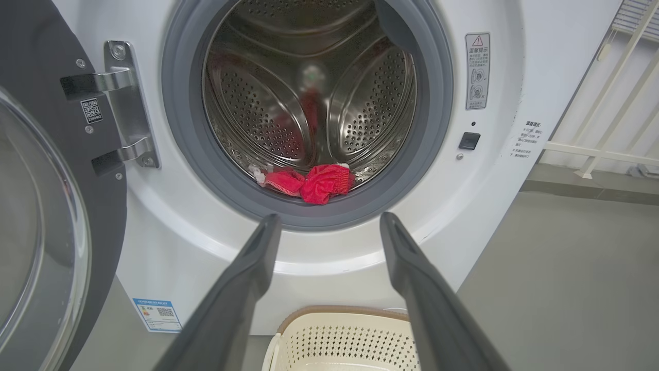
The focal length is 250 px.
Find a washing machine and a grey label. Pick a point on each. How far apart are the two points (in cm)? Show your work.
Washing machine: pixel (168, 94), depth ~ 27.4 cm
Grey label: pixel (477, 40), depth ~ 26.2 cm
Difference in the image plane ~ 34.5 cm
Depth difference = 27.4 - 26.2 = 1.2 cm
Total distance = sqrt(difference in the image plane**2 + depth difference**2) = sqrt(34.5**2 + 1.2**2) = 34.5 cm
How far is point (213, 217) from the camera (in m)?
0.368
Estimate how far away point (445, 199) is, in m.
0.373
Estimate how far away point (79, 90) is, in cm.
21.7
